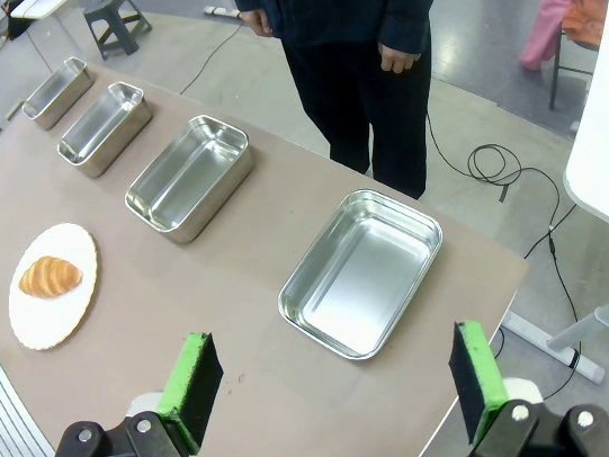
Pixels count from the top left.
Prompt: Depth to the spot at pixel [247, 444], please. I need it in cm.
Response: Somewhere near 42 cm.

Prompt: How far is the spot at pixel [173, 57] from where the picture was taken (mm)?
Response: About 2373 mm from the camera.

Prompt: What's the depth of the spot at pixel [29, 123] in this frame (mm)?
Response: The spot at pixel [29, 123] sits about 848 mm away.

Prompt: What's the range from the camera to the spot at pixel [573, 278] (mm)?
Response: It's 1245 mm away.

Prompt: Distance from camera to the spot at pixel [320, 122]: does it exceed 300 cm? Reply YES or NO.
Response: NO.

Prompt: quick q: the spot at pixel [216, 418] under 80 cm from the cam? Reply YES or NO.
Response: YES.

